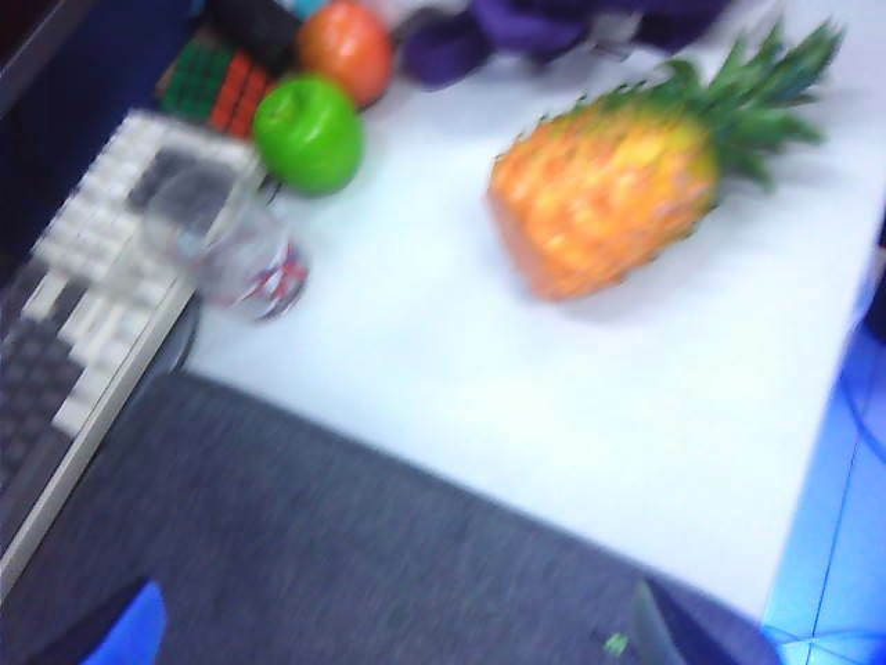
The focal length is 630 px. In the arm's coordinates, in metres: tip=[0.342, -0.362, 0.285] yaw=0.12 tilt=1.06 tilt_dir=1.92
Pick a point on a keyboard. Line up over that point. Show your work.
Keyboard: at (69, 348)
Going straight down, the gripper lands at: (629, 663)
Error right in the picture ≈ -0.352 m
Error up in the picture ≈ 0.188 m
Picture right, in the arm's axes = (cos(yaw), sin(yaw)) = (cos(0.12), sin(0.12)) = (0.993, 0.120)
Picture up, in the arm's axes = (-sin(yaw), cos(yaw)) = (-0.120, 0.993)
Move = error right × picture right + error up × picture up = -0.352 × (0.993, 0.120) + 0.188 × (-0.120, 0.993) = (-0.372, 0.144) m
Target = tip + move = (0.342, -0.362) + (-0.372, 0.144) = (-0.030, -0.218) m
Distance to move = √((-0.372)² + 0.144²) = 0.399 m
Lined up to begin with (within 0.02 m)? 0.399 ≥ 0.02, so no
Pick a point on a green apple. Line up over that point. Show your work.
Green apple: at (308, 132)
Going straight down, the gripper lands at: (629, 663)
Error right in the picture ≈ -0.175 m
Error up in the picture ≈ 0.328 m
Picture right, in the arm's axes = (cos(yaw), sin(yaw)) = (cos(0.12), sin(0.12)) = (0.993, 0.120)
Picture up, in the arm's axes = (-sin(yaw), cos(yaw)) = (-0.120, 0.993)
Move = error right × picture right + error up × picture up = -0.175 × (0.993, 0.120) + 0.328 × (-0.120, 0.993) = (-0.213, 0.305) m
Target = tip + move = (0.342, -0.362) + (-0.213, 0.305) = (0.129, -0.057) m
Distance to move = √((-0.213)² + 0.305²) = 0.372 m
Lined up to begin with (within 0.02 m)? 0.372 ≥ 0.02, so no
